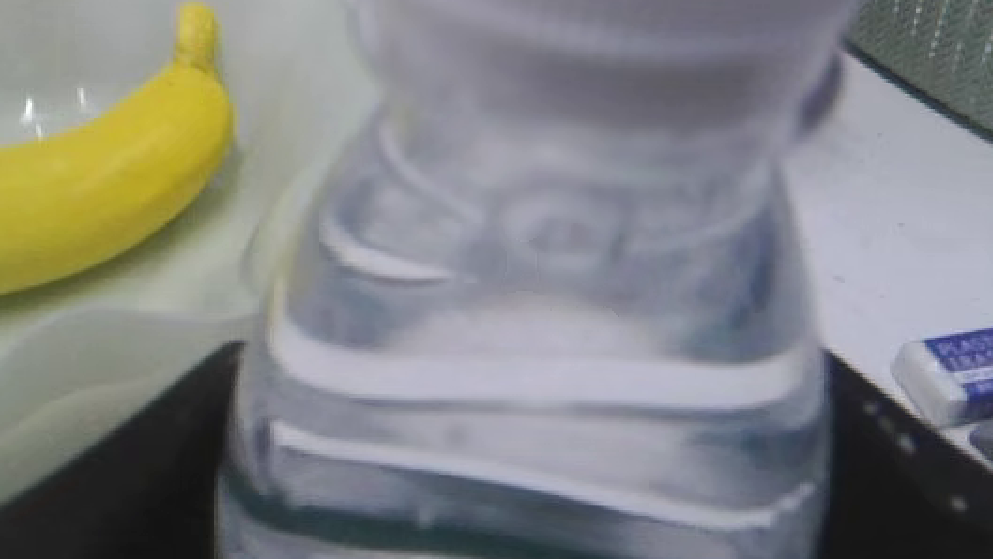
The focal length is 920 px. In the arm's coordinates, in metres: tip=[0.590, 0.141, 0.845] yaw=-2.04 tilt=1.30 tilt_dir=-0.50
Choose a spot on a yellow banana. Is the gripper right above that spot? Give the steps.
Yellow banana: at (0, 220)
Going straight down, the gripper lands: below the picture
Offset right in the picture ≈ -0.116 m
Offset up in the picture ≈ 0.089 m
Picture right, in the arm's axes = (cos(yaw), sin(yaw)) = (cos(-2.04), sin(-2.04)) = (-0.452, -0.892)
Picture up, in the arm's axes = (-sin(yaw), cos(yaw)) = (0.892, -0.452)
Move = offset right × picture right + offset up × picture up = -0.116 × (-0.452, -0.892) + 0.089 × (0.892, -0.452) = (0.132, 0.063) m
Goal = tip + move = (0.590, 0.141) + (0.132, 0.063) = (0.722, 0.204) m
Length of the move = √(0.132² + 0.063²) = 0.146 m
Lined up (within 0.02 m)? 0.146 ≥ 0.02, so no
